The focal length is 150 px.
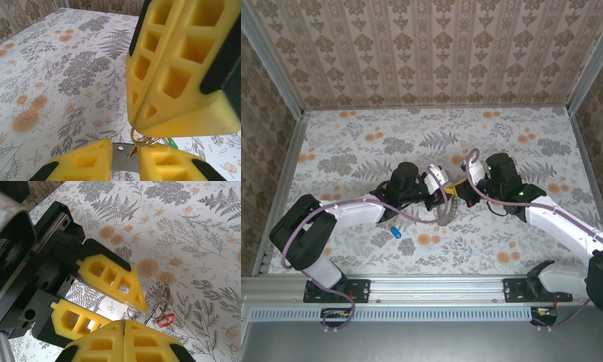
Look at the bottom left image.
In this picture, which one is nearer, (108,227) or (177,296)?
(177,296)

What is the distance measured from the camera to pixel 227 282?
23.0cm

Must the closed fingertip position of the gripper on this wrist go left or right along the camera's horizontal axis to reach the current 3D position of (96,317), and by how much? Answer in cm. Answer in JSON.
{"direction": "left", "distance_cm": 1.9}

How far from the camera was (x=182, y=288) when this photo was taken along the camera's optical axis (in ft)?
0.814

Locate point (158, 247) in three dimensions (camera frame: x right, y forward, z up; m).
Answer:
(0.075, 0.299, 0.049)

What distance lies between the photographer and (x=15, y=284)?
0.304ft

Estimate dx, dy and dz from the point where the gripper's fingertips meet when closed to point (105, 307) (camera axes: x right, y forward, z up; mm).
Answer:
(-31, 182, -32)

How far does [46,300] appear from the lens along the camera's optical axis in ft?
0.317

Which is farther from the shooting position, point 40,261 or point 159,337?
point 40,261

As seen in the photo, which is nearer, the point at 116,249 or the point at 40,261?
the point at 40,261

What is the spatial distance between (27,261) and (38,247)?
12 millimetres

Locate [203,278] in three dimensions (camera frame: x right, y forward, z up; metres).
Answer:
(0.137, 0.244, -0.012)

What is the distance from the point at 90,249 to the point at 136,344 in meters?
0.070

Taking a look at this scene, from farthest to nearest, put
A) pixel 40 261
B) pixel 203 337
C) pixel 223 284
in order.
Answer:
pixel 223 284 → pixel 203 337 → pixel 40 261

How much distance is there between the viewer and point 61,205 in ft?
0.374

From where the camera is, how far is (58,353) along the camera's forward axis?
263mm

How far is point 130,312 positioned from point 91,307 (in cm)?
7.8

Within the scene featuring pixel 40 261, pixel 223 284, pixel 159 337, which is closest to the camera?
pixel 159 337

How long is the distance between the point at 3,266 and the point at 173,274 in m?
0.239

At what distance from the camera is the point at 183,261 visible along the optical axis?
0.269 metres

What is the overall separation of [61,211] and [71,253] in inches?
1.64

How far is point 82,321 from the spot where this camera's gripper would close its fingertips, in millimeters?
29

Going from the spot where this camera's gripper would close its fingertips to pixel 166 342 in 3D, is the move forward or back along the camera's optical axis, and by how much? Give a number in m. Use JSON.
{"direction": "back", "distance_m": 0.030}

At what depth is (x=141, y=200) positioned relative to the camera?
1.235ft

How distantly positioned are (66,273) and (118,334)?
0.278ft

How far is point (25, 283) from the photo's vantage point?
93 mm

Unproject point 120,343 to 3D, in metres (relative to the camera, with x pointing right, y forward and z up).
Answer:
(0.000, 0.064, -0.032)
